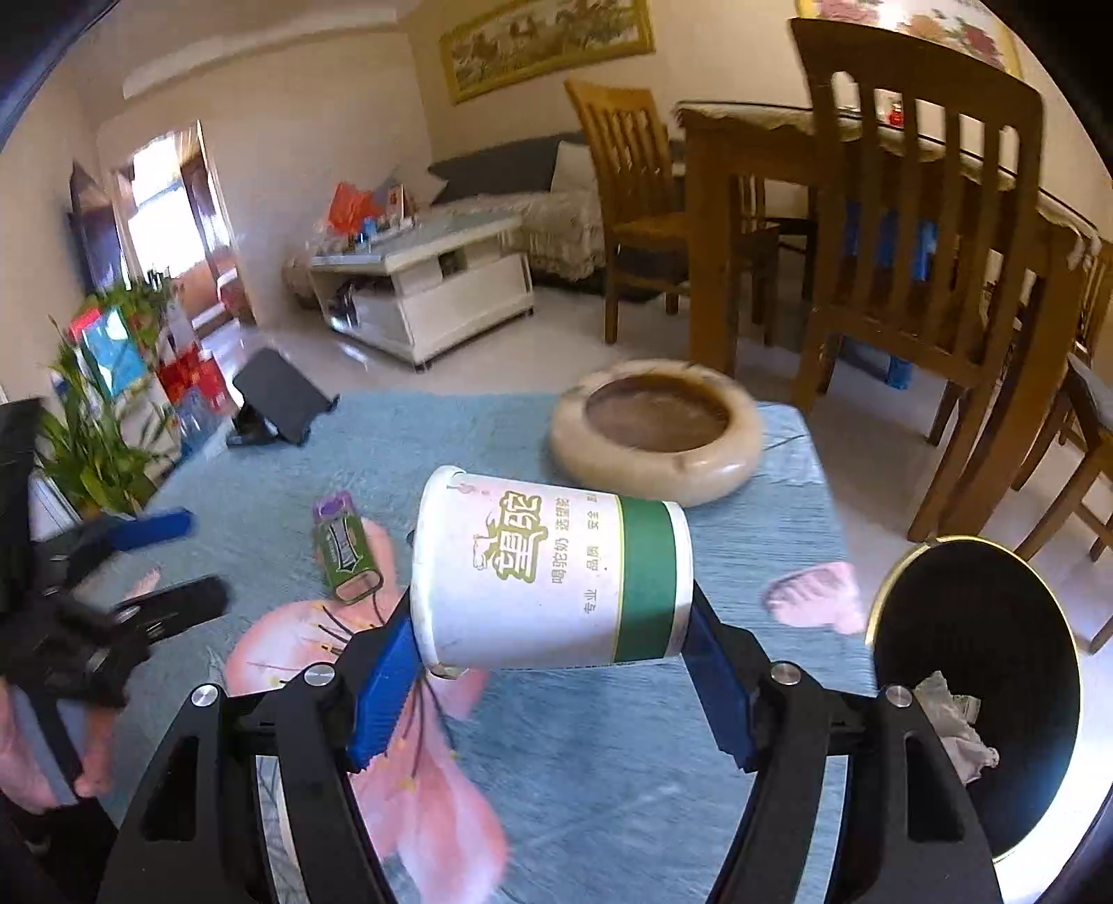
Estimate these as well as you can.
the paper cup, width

approx. 1.8 inches

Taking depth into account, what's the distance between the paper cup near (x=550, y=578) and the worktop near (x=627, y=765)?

approx. 4.3 inches

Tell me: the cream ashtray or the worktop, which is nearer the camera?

the worktop

